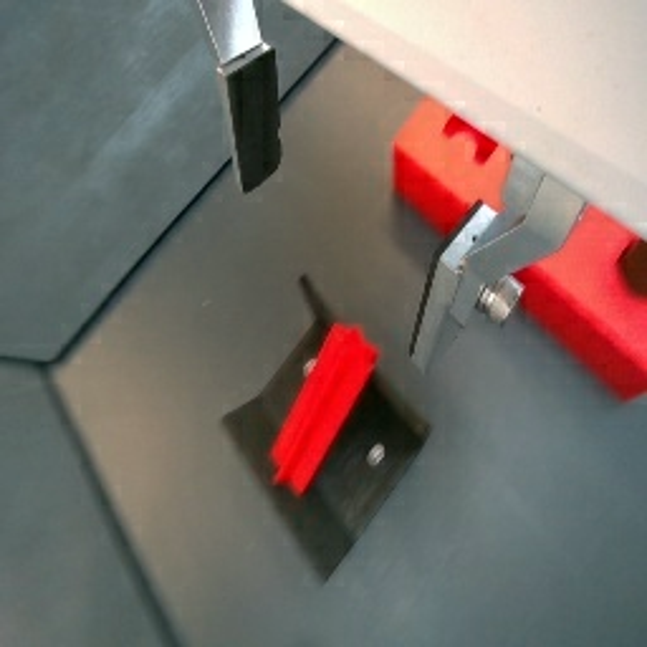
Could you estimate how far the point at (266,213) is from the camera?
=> Around 39.2 cm.
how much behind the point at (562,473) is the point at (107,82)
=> Around 7.3 cm deeper.
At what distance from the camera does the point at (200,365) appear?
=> 36.5 cm from the camera.
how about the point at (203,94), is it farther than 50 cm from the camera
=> no
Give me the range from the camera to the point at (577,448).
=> Looks like 29.2 cm.
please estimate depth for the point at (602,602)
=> Estimated at 26.7 cm.
